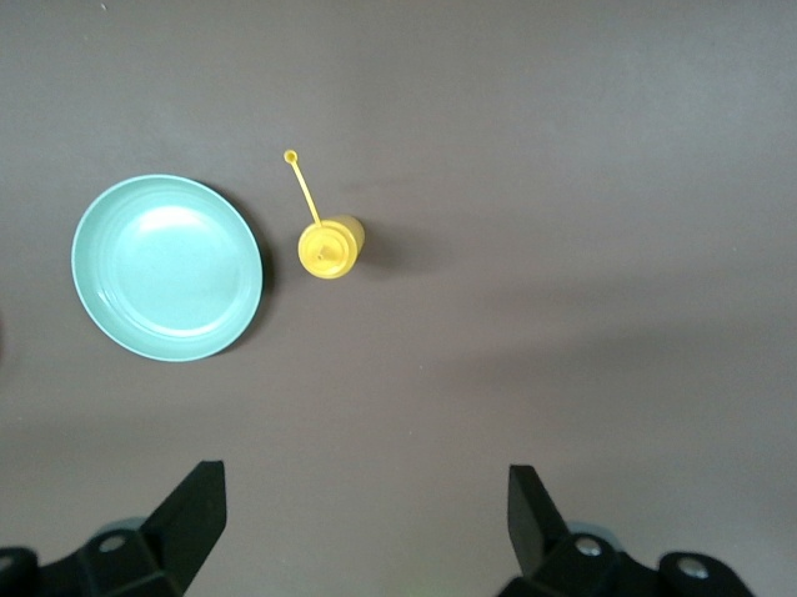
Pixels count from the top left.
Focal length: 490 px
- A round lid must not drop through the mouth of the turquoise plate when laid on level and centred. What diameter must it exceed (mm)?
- 187 millimeters
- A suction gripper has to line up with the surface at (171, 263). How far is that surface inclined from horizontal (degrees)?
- 1°
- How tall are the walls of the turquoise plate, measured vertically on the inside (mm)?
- 21 millimeters
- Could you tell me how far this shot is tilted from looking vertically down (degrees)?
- 12°
